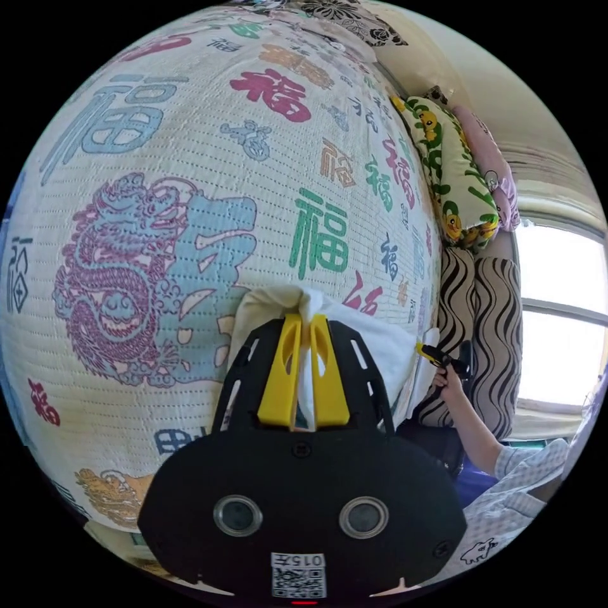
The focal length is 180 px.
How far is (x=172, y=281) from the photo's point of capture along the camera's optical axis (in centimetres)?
10.8

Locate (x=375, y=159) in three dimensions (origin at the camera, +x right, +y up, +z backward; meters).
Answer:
(0.139, 0.301, -0.261)

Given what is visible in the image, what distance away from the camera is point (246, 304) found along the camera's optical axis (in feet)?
0.47

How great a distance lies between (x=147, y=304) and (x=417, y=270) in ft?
1.80

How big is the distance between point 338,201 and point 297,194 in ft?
0.22

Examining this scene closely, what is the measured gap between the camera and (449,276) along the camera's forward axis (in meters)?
0.75

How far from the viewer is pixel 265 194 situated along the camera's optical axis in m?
0.14

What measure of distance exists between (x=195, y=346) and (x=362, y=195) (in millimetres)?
294

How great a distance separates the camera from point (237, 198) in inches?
5.10

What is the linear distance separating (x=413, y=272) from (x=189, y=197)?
469 millimetres

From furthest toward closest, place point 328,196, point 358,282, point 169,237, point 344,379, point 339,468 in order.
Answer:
point 358,282 → point 328,196 → point 169,237 → point 344,379 → point 339,468

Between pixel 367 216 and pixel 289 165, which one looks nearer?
pixel 289 165

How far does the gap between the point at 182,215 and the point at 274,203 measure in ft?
0.28

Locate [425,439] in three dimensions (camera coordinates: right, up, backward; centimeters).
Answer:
(61.9, -66.6, -64.1)

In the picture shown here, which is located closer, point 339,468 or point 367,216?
point 339,468

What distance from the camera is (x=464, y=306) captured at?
0.71 meters

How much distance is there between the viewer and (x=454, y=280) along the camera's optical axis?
738 mm

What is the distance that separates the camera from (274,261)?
0.16m

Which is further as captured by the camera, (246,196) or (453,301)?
(453,301)

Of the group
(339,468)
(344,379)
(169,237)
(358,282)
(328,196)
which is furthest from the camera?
(358,282)

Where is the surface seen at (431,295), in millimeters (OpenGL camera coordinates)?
(513, 61, -619)

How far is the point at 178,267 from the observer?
0.11 meters

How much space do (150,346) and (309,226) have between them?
0.18 metres
